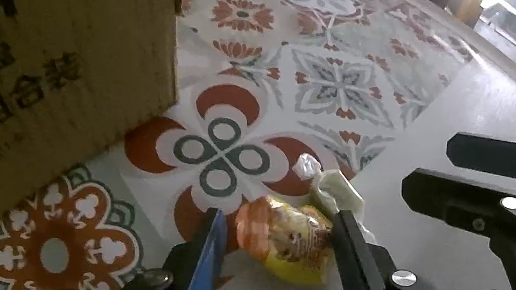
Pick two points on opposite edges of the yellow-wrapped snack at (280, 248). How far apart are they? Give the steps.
Physical span ≈ 2.5 cm
Edges: (274, 274), (291, 206)
Span in the image = √((291 − 274)² + (274 − 206)²) = 70 px
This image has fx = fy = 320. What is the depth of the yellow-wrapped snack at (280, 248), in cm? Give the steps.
Distance from the camera = focal length × physical span ÷ span in the image = 320 × 2.5 ÷ 70 = 11.4 cm
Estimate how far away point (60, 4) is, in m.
0.075
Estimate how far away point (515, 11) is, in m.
2.668
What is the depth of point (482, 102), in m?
0.224
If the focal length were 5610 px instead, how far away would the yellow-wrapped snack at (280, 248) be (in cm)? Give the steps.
Distance from the camera = focal length × physical span ÷ span in the image = 5610 × 2.5 ÷ 70 = 200.4 cm
